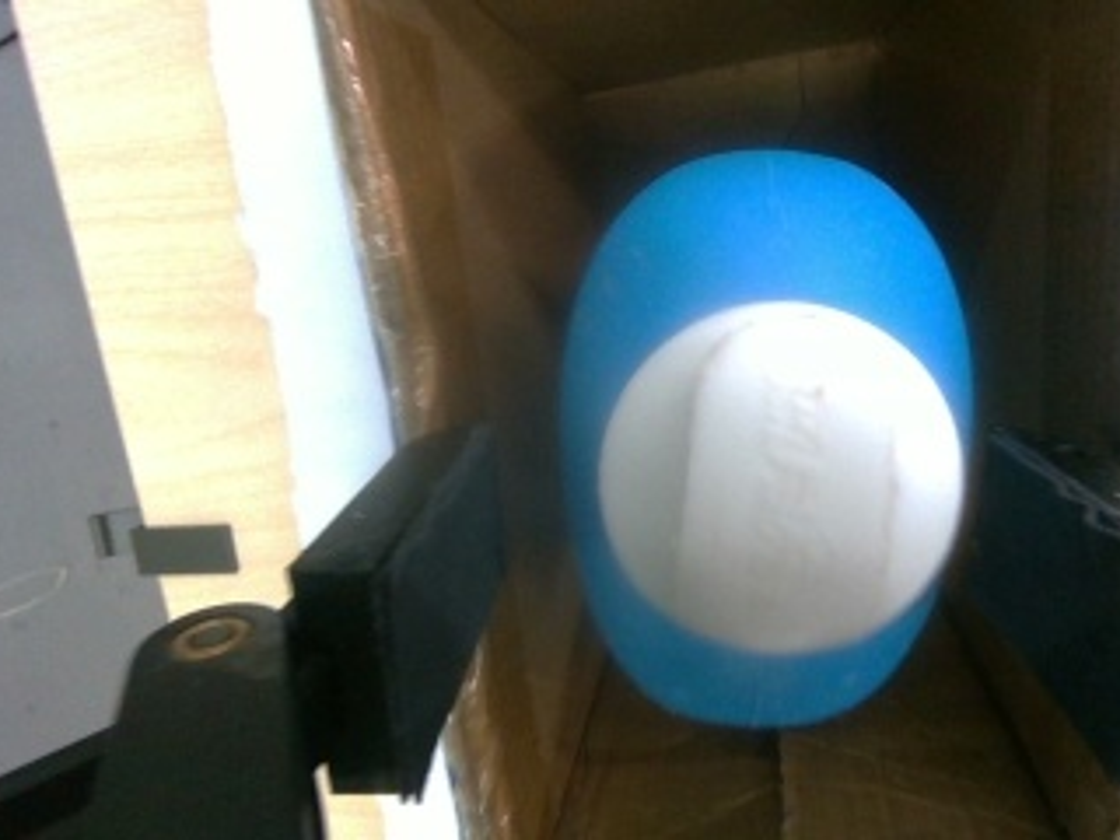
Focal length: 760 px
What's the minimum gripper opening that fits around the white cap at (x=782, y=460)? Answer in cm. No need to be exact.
about 3 cm

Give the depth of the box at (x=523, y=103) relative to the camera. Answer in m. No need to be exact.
about 0.16 m

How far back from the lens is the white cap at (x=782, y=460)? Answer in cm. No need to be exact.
about 7 cm

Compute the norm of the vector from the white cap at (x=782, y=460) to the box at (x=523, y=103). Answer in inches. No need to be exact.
about 5 in

